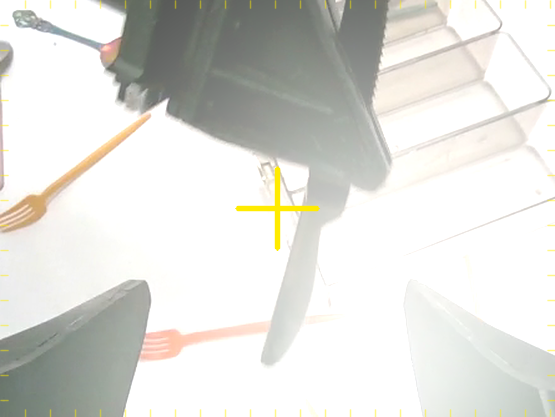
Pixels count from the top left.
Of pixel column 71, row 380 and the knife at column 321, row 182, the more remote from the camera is the knife at column 321, row 182.
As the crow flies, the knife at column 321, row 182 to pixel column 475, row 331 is 4 in.
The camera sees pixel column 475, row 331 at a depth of 4 in.
